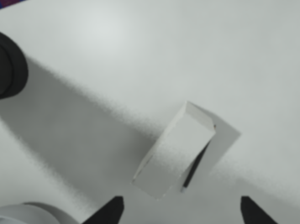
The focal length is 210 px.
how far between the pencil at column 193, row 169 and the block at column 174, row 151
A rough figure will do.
~3 inches

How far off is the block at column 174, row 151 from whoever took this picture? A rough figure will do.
~10 inches

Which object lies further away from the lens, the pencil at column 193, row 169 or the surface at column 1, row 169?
The surface at column 1, row 169

